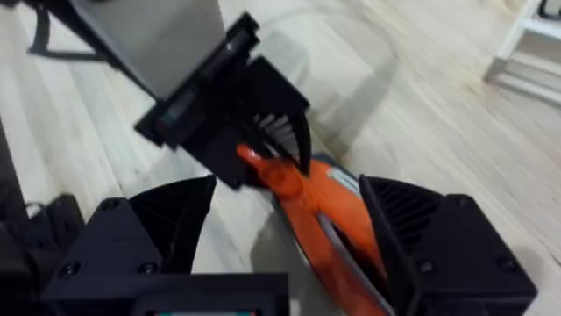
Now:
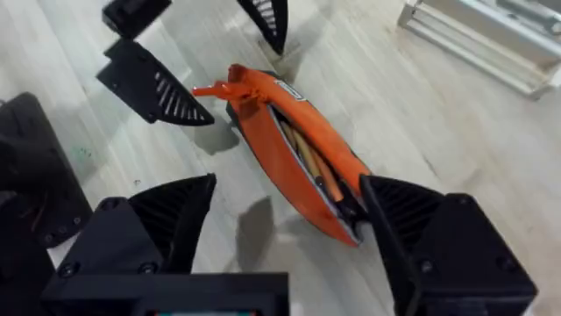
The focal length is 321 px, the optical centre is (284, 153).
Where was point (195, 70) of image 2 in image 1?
hidden
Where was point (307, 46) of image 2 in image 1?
[365, 115]
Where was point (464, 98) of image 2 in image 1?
out of view
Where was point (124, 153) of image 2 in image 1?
hidden
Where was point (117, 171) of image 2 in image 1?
hidden
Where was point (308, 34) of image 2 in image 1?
[364, 102]
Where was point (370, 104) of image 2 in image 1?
[458, 184]
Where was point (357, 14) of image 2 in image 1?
[424, 72]
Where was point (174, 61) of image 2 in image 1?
hidden
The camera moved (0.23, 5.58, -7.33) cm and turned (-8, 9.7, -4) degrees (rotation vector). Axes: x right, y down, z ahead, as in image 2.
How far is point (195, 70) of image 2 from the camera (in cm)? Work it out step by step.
In image 1: hidden, so can't triangulate
Depth by eye ≈ 42.0 cm
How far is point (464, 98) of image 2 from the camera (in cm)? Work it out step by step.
In image 1: out of view, so can't triangulate
Depth by eye ≈ 38.5 cm
